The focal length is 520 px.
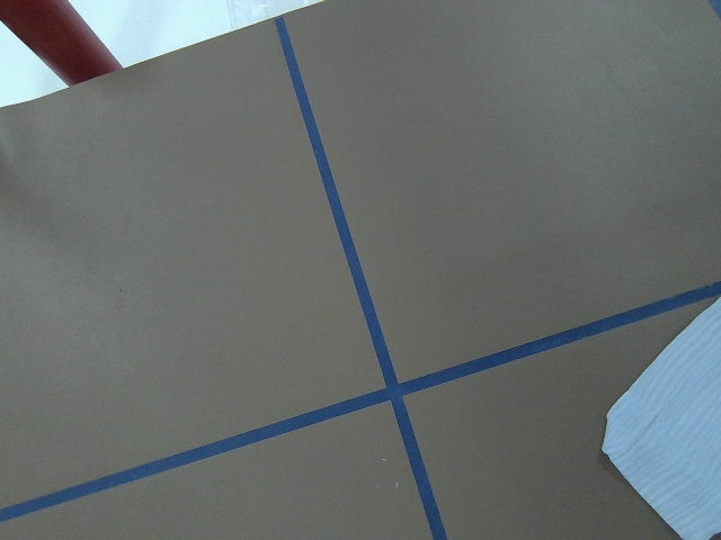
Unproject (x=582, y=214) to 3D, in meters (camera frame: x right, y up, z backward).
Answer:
(0.190, 0.050, -0.448)

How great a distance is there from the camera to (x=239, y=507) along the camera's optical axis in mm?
411

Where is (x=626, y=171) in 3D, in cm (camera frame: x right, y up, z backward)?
(23.1, 8.8, -45.4)

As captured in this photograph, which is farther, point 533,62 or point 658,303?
point 533,62

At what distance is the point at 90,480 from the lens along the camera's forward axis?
42.9 centimetres

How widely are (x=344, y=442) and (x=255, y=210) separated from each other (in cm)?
22.0

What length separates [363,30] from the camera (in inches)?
20.77

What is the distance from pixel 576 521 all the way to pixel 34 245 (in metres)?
0.53

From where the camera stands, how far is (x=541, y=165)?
465 mm

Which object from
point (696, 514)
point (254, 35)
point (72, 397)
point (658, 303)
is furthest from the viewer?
point (254, 35)

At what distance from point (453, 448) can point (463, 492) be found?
3.2 cm

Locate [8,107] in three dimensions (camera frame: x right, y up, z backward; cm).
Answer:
(-37.2, 17.5, -55.0)

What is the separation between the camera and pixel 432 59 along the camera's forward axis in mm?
509

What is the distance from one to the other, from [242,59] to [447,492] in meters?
0.45

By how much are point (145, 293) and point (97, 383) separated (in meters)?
0.09

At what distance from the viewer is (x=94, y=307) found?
47.3 centimetres

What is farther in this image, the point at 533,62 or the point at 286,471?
the point at 533,62

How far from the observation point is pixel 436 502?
15.61 inches

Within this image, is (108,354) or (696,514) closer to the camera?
(696,514)

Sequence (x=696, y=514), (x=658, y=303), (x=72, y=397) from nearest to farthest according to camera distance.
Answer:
(x=696, y=514) < (x=658, y=303) < (x=72, y=397)

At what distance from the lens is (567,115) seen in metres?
0.48

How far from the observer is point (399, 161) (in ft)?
1.58

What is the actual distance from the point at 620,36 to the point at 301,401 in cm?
44.6
